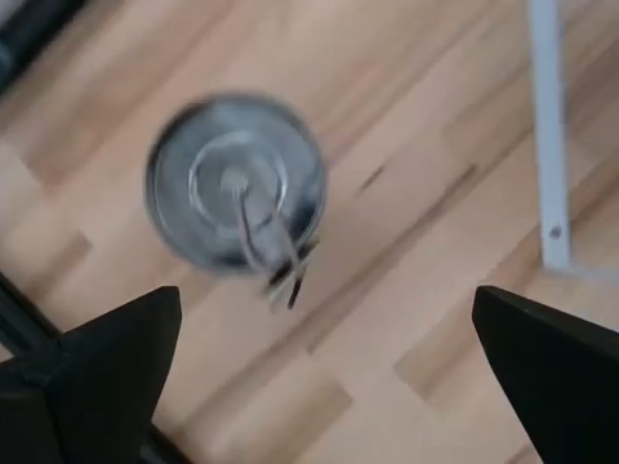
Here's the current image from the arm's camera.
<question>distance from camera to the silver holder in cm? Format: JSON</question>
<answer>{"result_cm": 17.2}</answer>
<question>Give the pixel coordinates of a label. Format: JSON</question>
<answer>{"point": null}</answer>
